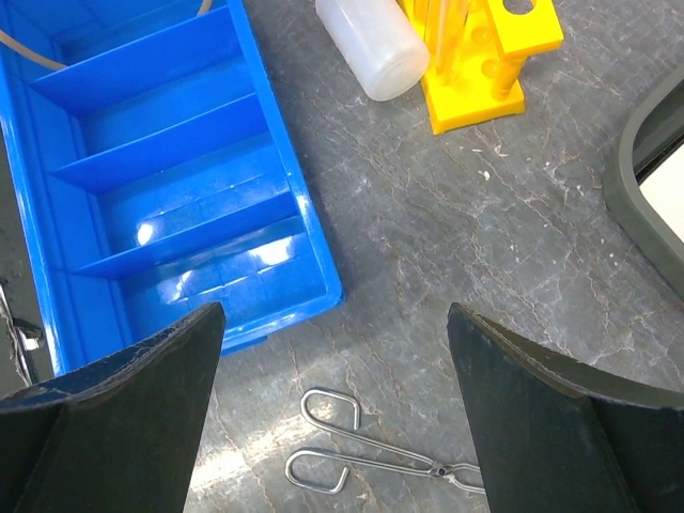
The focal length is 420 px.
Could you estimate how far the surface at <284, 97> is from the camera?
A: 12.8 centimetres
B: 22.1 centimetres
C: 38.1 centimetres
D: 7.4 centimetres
C
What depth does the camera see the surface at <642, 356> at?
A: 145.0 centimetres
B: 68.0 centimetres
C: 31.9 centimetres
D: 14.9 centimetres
C
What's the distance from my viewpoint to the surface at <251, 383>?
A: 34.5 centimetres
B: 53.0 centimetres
A
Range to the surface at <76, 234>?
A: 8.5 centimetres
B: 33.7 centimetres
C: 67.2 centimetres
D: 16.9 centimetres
B
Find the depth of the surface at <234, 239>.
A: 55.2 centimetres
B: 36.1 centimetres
B
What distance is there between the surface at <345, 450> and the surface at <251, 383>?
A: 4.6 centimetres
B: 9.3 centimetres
B
